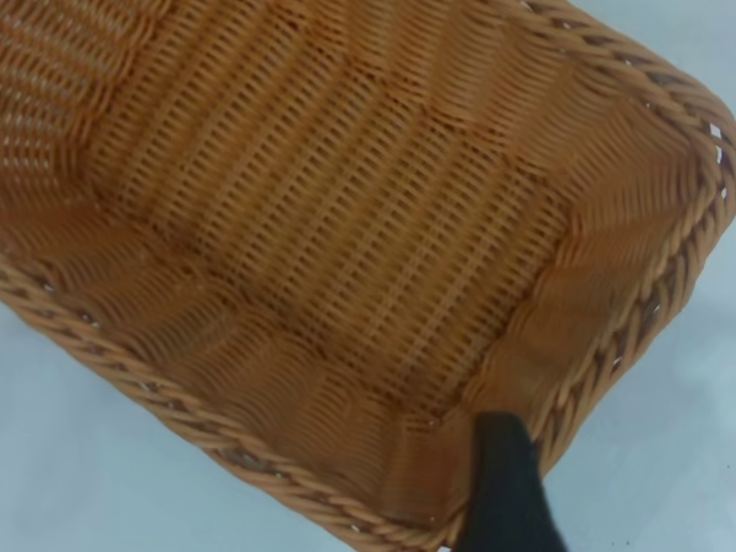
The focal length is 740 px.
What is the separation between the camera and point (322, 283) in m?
0.345

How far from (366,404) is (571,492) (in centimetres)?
10.1

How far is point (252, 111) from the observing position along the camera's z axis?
0.357m

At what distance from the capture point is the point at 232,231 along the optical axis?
1.160ft

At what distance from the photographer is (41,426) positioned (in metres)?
0.369

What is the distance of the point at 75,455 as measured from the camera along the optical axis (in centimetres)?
36.6

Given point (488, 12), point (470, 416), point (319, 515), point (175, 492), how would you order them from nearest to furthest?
point (319, 515) < point (488, 12) < point (470, 416) < point (175, 492)

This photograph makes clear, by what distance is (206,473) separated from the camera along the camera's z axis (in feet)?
1.172

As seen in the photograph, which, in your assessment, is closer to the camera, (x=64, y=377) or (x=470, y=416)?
(x=470, y=416)

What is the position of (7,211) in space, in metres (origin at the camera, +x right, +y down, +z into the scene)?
(-0.150, -0.027, 0.313)

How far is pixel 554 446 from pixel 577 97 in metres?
0.132

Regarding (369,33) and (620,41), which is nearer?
(620,41)

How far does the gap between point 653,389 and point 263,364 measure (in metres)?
0.174

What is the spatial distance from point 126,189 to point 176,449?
0.421ft

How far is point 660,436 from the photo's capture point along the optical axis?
0.335 m

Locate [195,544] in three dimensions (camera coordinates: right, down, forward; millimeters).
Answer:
(-82, 127, 354)

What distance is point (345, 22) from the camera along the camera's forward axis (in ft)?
1.121

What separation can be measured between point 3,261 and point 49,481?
13.6 centimetres

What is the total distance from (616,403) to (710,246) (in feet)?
0.365

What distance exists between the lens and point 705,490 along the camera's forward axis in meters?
0.331

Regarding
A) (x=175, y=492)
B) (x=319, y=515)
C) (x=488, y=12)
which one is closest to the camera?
(x=319, y=515)

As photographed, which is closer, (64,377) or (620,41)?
(620,41)

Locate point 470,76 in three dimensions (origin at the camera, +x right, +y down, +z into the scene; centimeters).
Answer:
(4.4, -8.5, 31.8)
